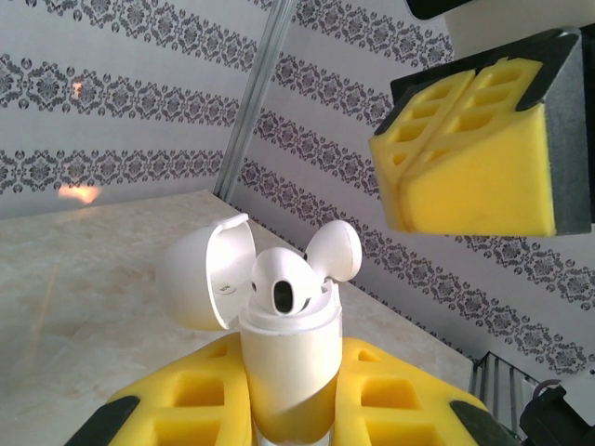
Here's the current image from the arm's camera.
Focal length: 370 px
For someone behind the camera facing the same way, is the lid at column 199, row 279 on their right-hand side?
no
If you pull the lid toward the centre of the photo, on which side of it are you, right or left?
right
